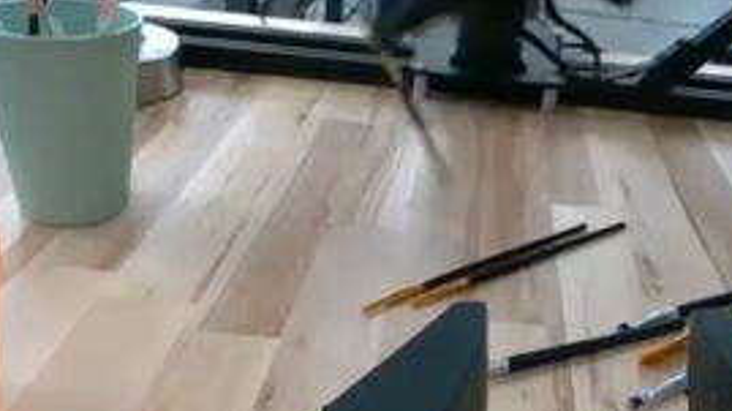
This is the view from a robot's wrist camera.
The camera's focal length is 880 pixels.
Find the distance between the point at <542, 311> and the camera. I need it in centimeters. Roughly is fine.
44 centimeters

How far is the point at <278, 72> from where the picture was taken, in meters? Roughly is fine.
0.79 meters

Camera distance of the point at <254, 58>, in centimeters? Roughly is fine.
79 centimeters

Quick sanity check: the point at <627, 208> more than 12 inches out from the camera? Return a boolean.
True

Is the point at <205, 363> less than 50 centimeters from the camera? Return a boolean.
True

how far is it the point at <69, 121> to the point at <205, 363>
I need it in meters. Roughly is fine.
0.16 meters

